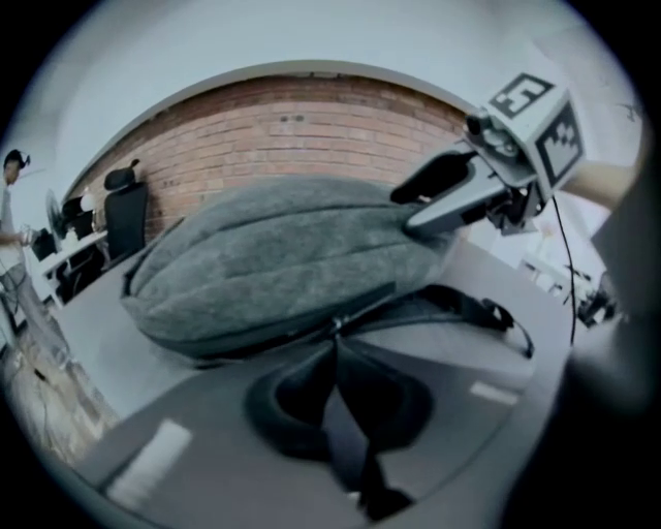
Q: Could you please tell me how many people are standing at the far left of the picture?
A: There is one person standing at the far left.
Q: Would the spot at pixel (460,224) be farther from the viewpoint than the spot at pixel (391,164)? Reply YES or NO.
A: NO
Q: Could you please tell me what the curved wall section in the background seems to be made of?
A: It seems to be made of reddish bricks.
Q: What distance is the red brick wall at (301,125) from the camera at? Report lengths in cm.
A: approximately 54.6 cm
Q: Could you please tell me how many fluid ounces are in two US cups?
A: There are 16 US fluid ounces in two US cups.
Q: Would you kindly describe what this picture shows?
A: A fisheye view shows a gripper with black-and-white markers holding a grey bag with dark straps on a table, with a person and an office chair in the background.
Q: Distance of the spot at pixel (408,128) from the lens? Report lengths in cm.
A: approximately 54.4 cm
